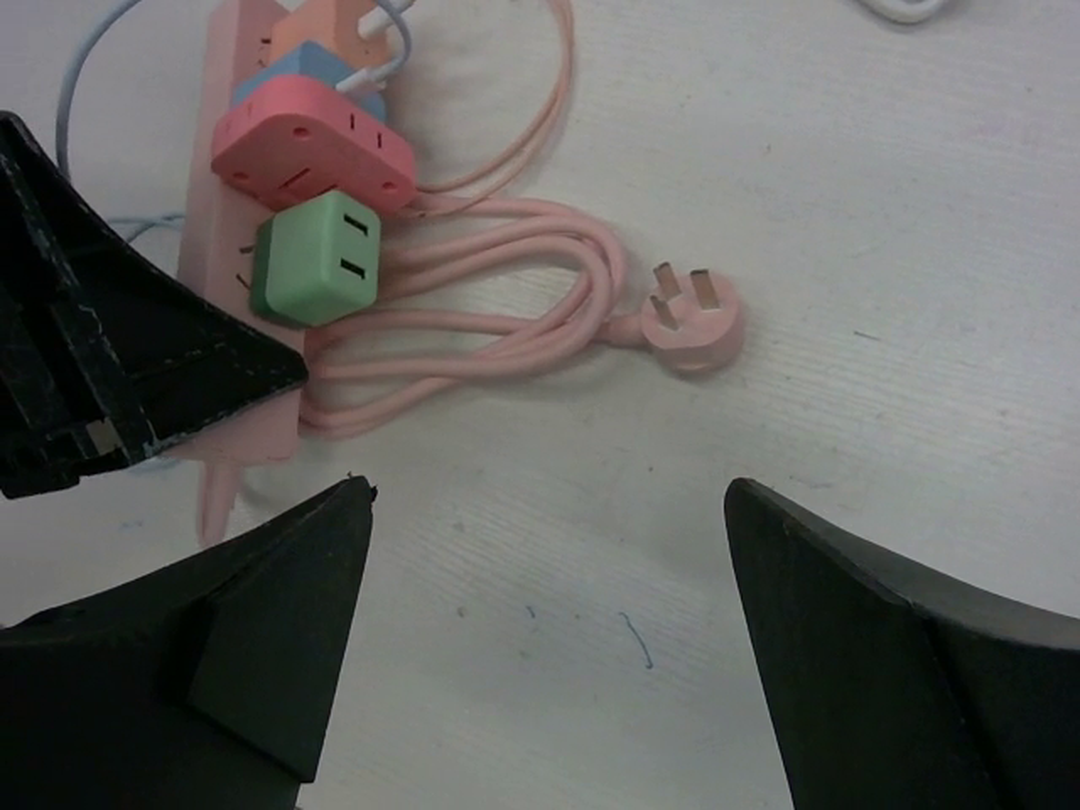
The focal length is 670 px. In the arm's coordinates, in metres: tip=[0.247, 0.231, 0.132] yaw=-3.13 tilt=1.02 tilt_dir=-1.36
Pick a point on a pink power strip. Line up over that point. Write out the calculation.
Pink power strip: pixel (223, 215)
Spot straight below the gripper: (640, 493)
Error right in the picture ≈ -0.142 m
Error up in the picture ≈ 0.103 m
Picture right, in the arm's axes = (cos(yaw), sin(yaw)) = (cos(-3.13), sin(-3.13)) = (-1.000, -0.012)
Picture up, in the arm's axes = (-sin(yaw), cos(yaw)) = (0.012, -1.000)
Move = error right × picture right + error up × picture up = -0.142 × (-1.000, -0.012) + 0.103 × (0.012, -1.000) = (0.143, -0.101) m
Goal = tip + move = (0.247, 0.231) + (0.143, -0.101) = (0.390, 0.130) m
Length of the move = √(0.143² + (-0.101)²) = 0.175 m
Lined up to begin with (within 0.02 m)? 0.175 ≥ 0.02, so no
